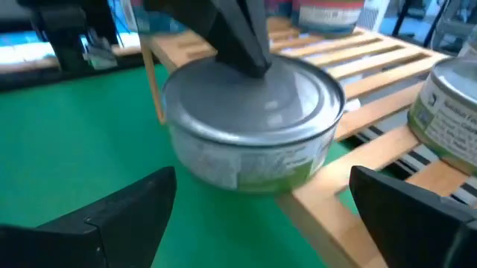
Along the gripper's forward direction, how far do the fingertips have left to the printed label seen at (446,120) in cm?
2.5 centimetres along the approach axis.

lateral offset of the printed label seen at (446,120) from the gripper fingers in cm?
Probably 9.6 centimetres to the right.

